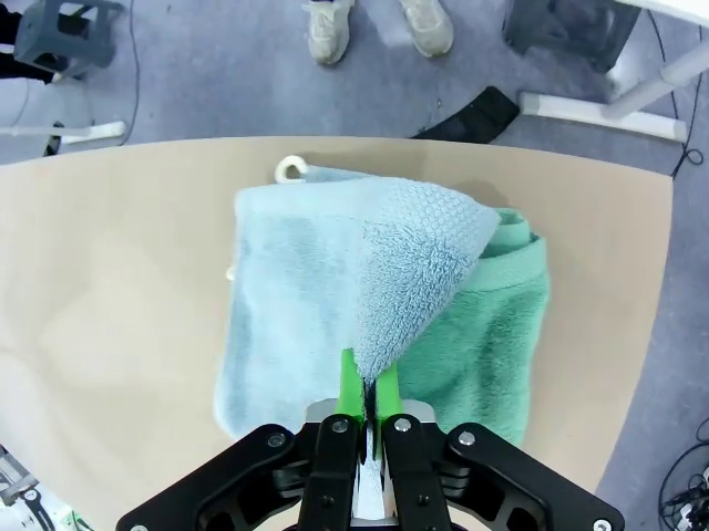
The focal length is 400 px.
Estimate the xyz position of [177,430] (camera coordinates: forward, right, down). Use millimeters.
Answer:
(345, -175, 153)

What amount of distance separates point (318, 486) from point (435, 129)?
3.514 ft

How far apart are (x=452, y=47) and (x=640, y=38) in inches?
23.41

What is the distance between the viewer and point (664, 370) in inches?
37.88

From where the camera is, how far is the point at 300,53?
44.29 inches

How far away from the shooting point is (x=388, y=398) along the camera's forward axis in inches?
4.85

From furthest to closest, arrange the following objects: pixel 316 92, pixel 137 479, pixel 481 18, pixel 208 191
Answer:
pixel 316 92 → pixel 481 18 → pixel 137 479 → pixel 208 191

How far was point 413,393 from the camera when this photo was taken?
0.233 metres

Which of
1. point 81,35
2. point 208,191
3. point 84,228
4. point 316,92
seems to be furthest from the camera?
point 81,35

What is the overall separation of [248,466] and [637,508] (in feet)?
5.431

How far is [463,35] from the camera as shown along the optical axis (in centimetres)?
97.5

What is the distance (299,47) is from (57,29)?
107.5cm

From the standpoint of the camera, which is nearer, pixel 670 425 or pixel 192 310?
pixel 192 310

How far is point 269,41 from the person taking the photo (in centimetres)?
114.8

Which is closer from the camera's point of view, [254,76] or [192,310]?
[192,310]

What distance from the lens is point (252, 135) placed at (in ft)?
3.992

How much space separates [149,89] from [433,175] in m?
1.552

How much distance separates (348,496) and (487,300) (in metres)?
0.148

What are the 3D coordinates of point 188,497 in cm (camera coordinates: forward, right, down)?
(8.1, -4.1, 5.4)

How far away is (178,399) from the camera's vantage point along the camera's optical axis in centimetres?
33.6

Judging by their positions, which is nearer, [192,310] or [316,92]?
[192,310]

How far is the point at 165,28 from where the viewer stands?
1.267 meters

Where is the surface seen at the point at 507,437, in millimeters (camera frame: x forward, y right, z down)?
(221, 93, 100)
